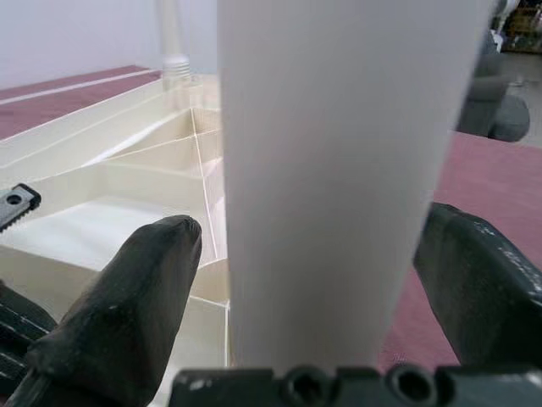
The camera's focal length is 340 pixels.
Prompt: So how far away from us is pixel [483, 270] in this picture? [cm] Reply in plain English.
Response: It's 6.7 centimetres away.

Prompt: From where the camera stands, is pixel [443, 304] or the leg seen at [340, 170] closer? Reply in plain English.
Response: The leg seen at [340, 170] is in front.

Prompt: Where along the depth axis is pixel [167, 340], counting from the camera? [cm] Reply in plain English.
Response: Approximately 7.3 centimetres.

